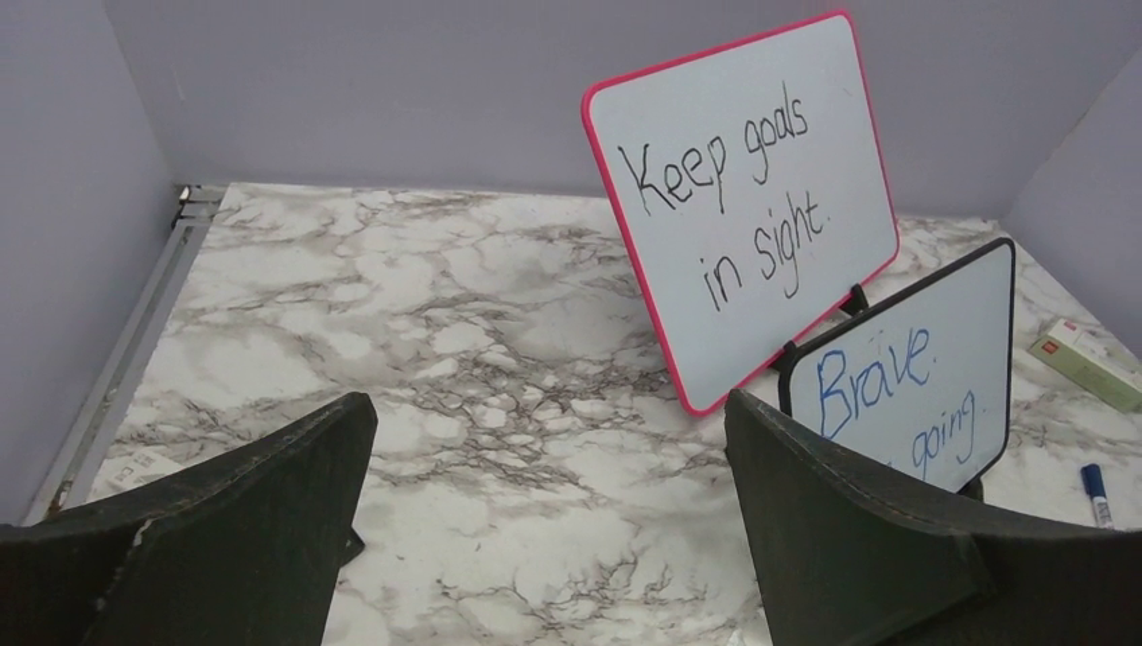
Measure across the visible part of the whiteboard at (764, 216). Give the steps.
Actual size ≈ 28.9 cm
Opposite edges: (710, 51), (803, 331)
Size in the image = √((803 - 710)² + (331 - 51)²) = 295 px
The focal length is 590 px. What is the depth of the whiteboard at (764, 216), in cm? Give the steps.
Depth = focal length · actual size / size in the image = 590 · 28.9 / 295 = 57.8 cm
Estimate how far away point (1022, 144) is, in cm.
83.1
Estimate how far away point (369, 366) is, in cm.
52.5
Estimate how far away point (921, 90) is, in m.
0.742
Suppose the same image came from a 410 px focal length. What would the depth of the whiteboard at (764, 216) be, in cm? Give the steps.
Depth = focal length · actual size / size in the image = 410 · 28.9 / 295 = 40.2 cm
